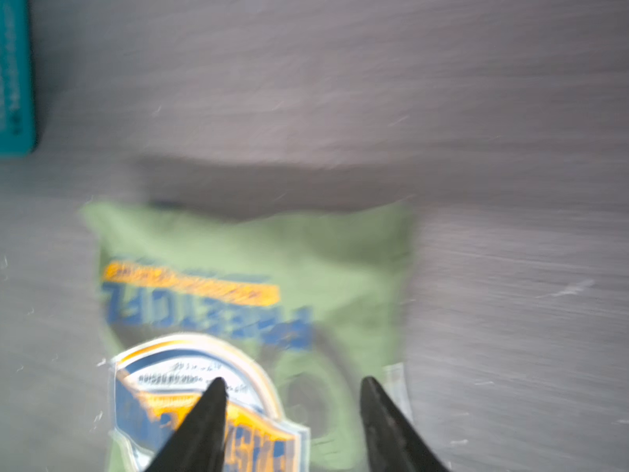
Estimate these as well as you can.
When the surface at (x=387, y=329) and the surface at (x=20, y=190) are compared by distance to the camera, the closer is the surface at (x=387, y=329).
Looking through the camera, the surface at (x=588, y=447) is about 16.0 centimetres away.
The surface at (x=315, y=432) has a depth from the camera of 19.7 centimetres.
